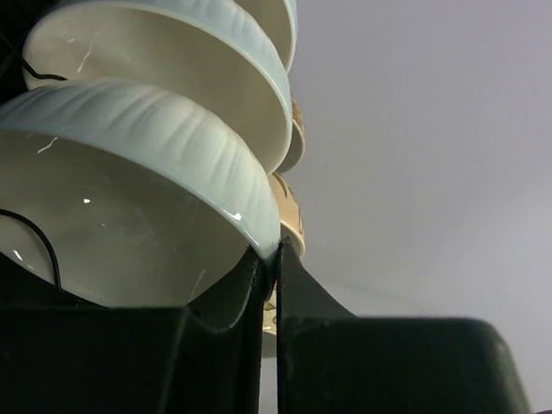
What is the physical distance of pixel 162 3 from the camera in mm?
128

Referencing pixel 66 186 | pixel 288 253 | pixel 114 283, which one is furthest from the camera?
pixel 114 283

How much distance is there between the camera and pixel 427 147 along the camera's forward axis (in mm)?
484

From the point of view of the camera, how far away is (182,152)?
10.7 centimetres

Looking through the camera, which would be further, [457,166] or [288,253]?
[457,166]

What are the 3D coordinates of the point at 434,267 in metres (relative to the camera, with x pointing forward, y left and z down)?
(0.529, -0.234, 0.089)

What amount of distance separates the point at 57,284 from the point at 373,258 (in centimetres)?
44.7

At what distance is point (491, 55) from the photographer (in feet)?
1.447

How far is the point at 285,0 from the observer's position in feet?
0.607

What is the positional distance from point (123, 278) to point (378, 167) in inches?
15.71

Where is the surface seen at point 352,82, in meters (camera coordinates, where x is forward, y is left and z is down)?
(0.477, -0.102, -0.164)

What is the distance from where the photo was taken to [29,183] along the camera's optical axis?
144mm

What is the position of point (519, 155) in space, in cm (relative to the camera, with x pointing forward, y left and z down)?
(46.4, -32.1, -6.9)

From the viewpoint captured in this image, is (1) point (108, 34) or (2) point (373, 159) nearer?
(1) point (108, 34)

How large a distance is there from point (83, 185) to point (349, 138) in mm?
395

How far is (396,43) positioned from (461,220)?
256mm

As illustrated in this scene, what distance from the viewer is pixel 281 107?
0.156 metres

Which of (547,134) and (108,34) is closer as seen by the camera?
(108,34)

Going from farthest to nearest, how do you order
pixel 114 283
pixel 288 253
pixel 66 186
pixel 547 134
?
pixel 547 134
pixel 114 283
pixel 66 186
pixel 288 253

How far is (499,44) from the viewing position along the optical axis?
0.436 m

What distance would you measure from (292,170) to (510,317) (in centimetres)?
39.2

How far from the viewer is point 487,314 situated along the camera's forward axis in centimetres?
53.4

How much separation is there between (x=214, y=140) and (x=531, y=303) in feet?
1.920
